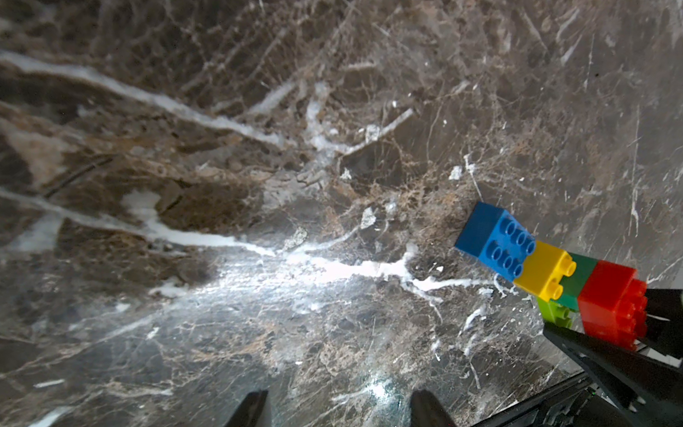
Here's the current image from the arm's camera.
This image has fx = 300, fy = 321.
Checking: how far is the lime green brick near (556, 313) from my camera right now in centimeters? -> 22.5
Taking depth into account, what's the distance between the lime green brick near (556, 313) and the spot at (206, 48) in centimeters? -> 26.8
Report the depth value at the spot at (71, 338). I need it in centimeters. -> 10.4
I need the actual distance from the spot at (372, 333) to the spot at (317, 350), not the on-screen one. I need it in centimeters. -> 3.7
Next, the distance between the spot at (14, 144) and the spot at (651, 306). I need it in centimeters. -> 33.1
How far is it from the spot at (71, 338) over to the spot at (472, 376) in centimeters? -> 27.7
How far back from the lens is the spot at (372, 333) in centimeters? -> 18.1
